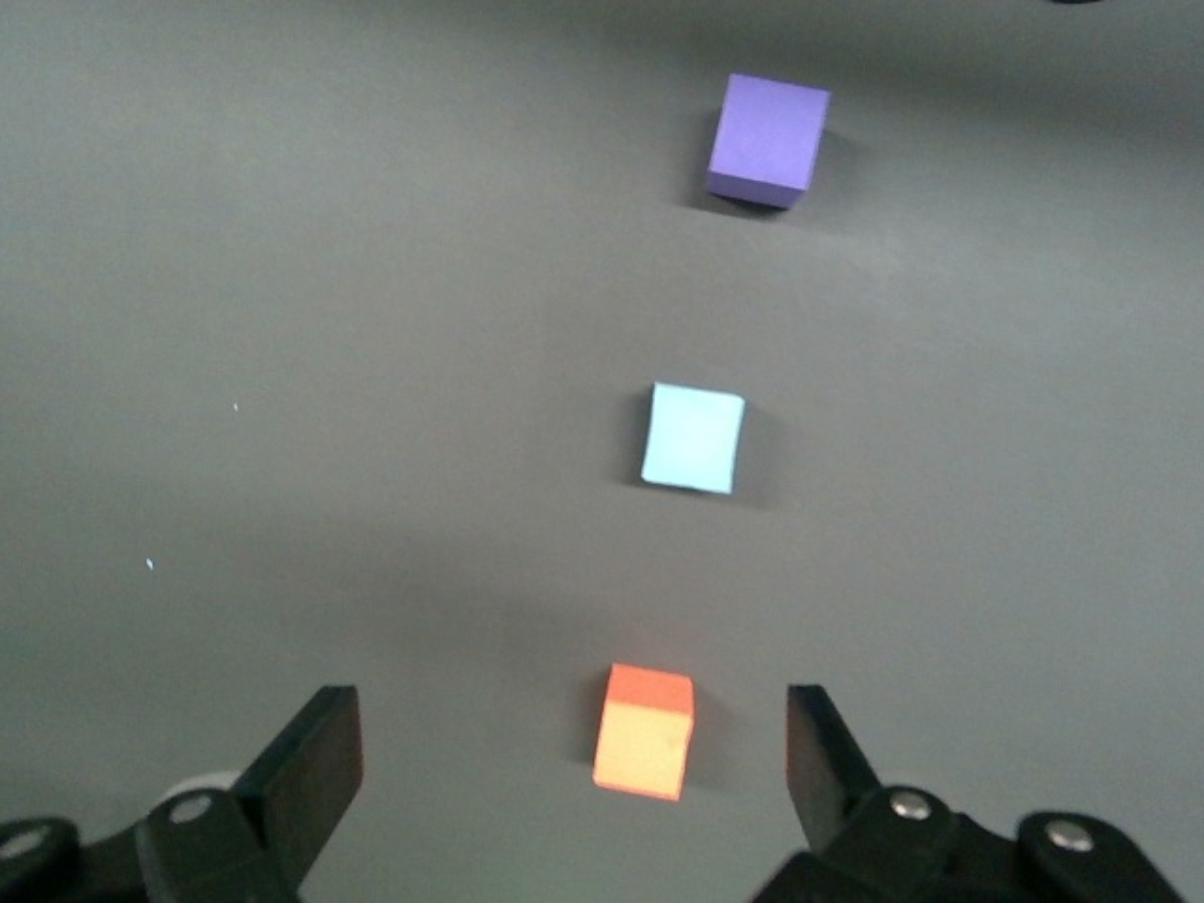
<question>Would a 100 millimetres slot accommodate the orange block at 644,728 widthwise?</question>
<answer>yep</answer>
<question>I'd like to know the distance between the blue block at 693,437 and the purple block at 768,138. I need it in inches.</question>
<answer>7.6 inches</answer>
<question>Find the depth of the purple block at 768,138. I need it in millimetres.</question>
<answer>449 millimetres</answer>
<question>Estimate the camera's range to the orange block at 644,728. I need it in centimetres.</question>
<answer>50.5 centimetres</answer>
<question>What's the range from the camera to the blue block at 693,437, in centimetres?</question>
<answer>48.1 centimetres</answer>
